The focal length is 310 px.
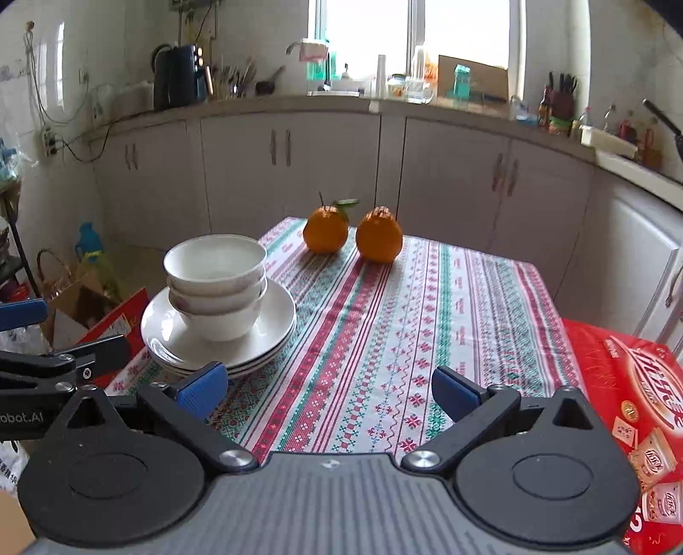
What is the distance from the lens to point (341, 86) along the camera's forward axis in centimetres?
133.9

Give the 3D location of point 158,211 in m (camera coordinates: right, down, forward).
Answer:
(-0.884, -0.421, 1.422)

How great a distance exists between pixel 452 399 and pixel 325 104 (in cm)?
110.7

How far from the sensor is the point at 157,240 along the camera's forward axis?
153.2cm

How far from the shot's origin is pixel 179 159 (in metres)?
1.24

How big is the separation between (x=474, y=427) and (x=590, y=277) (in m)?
1.20

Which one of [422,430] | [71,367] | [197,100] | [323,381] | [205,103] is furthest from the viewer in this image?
[197,100]

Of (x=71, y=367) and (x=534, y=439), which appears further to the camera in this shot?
(x=71, y=367)

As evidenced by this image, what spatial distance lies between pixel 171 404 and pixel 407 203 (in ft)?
3.78

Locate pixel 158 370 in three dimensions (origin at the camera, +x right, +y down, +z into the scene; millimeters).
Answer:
(-199, 89, 322)

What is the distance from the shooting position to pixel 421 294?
472 mm

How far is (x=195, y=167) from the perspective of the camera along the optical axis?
4.073 ft

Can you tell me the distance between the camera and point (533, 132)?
814 mm

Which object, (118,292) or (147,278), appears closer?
(118,292)

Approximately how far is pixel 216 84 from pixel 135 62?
737 millimetres

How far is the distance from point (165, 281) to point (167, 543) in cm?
168.1

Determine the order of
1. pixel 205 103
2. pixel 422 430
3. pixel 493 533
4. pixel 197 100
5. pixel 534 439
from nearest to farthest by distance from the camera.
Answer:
pixel 493 533
pixel 534 439
pixel 422 430
pixel 205 103
pixel 197 100

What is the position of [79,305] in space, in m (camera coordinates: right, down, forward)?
(-0.868, 0.042, 0.848)

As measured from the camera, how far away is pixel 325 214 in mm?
530

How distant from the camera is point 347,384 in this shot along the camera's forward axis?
32.8 centimetres

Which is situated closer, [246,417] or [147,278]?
[246,417]

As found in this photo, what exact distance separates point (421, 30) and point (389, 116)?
0.79 meters

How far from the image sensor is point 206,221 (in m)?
1.39
